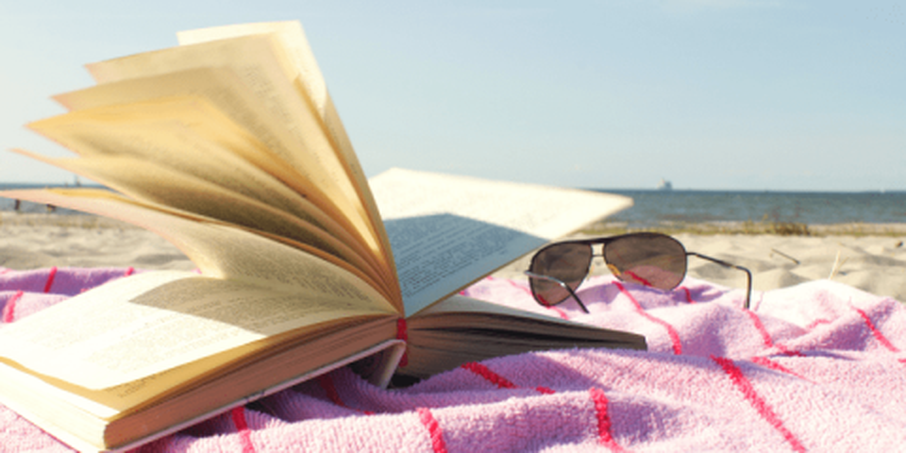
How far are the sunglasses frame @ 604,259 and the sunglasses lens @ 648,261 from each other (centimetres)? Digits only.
3.2
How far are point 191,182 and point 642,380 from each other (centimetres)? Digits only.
18.4
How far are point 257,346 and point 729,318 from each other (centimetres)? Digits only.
25.1
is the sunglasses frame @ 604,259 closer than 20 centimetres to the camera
No.
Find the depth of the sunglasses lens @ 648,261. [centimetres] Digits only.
45.6
